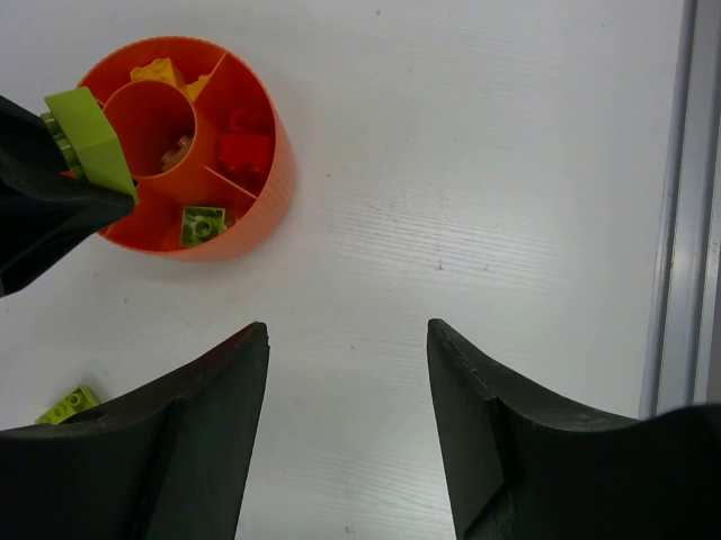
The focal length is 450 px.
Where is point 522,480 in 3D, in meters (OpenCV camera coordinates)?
(0.022, 0.029, 0.062)

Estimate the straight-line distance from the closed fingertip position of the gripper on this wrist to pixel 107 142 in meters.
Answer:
0.15

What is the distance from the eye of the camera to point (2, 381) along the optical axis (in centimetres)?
37.7

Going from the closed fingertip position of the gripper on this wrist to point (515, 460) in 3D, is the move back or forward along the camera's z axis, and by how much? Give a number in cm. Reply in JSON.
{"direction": "back", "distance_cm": 8.5}

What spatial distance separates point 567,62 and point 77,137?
378mm

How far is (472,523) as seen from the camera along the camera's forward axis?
9.0 centimetres

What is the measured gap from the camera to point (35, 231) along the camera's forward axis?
197mm

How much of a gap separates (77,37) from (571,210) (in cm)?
46.3

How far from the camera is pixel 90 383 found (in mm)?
375

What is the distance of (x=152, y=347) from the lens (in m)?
0.38

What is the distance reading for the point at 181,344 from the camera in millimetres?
375

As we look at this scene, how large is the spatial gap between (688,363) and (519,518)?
15.38 inches

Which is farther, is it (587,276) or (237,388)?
(587,276)

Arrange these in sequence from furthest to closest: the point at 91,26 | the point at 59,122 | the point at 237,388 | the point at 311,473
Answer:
the point at 91,26, the point at 311,473, the point at 59,122, the point at 237,388

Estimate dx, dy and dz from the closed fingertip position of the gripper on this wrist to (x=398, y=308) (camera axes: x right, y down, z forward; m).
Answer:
(0.035, 0.010, 0.223)

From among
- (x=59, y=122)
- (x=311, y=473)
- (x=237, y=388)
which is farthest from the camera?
(x=311, y=473)

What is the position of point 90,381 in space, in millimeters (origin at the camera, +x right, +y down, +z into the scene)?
(-231, 93, 375)

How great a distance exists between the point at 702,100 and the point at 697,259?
13.9 centimetres

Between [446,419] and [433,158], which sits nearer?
[446,419]

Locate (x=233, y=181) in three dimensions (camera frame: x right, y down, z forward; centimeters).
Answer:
(-8.9, -6.3, 30.7)

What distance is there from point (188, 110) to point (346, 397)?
0.805 feet

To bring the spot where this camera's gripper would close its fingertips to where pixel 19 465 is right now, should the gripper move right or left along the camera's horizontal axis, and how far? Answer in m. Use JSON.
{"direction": "left", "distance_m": 0.031}

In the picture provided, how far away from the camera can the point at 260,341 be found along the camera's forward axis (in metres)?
0.14

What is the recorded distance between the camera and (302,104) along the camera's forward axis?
386 millimetres

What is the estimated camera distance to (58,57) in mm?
396

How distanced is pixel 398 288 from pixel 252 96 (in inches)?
7.27
